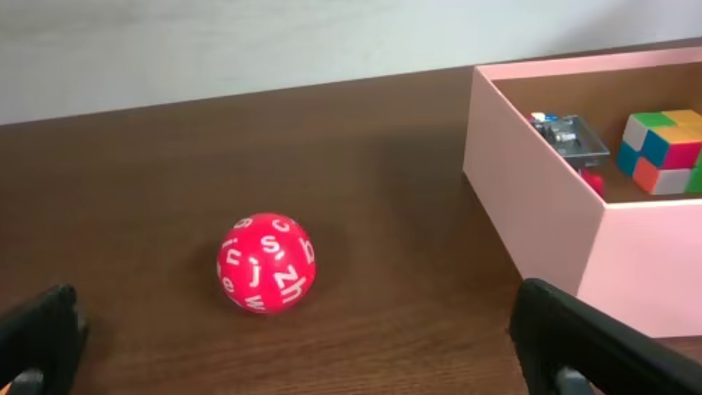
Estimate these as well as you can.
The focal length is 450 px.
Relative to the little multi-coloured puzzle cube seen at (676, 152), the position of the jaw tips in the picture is lower.
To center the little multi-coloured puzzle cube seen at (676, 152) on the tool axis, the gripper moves 28.6 cm to the right and 8.2 cm down.
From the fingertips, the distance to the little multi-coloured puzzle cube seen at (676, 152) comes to 37.9 cm.
